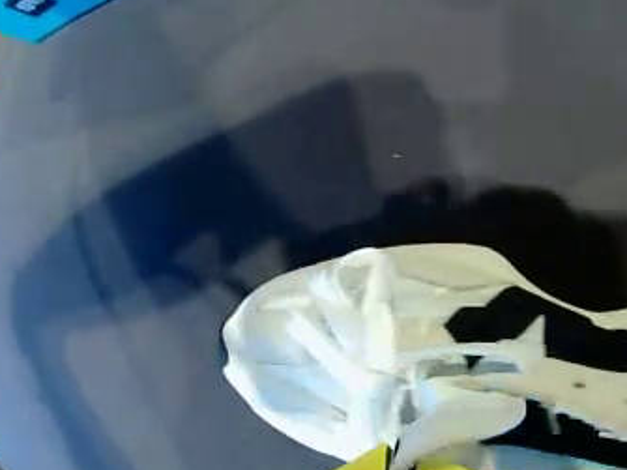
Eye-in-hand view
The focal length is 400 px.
- The surface at x=130, y=214 nearer to the lens than the surface at x=375, y=259? Reply YES or NO.
- NO.
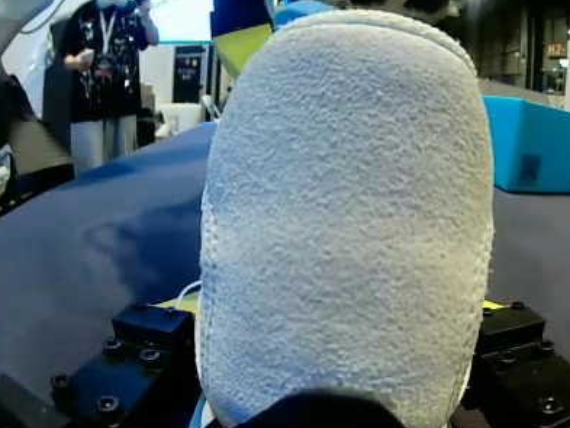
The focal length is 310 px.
- The surface at x=167, y=256 nearer to the lens than the surface at x=270, y=214? Reply YES or NO.
- NO.
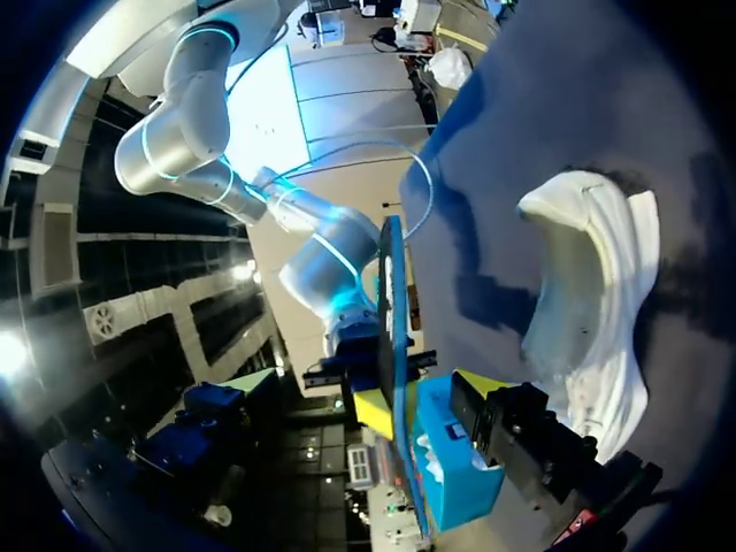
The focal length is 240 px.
- The surface at x=369, y=87 nearer to the lens than the surface at x=423, y=483? Reply YES or NO.
- NO.
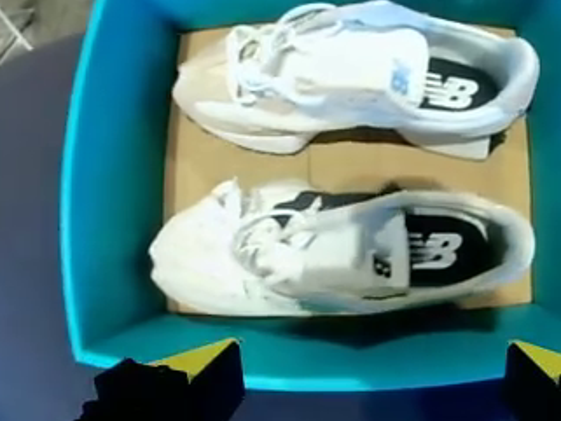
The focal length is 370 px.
- The surface at x=123, y=110 nearer to the lens than the surface at x=399, y=95? Reply YES or NO.
- NO.
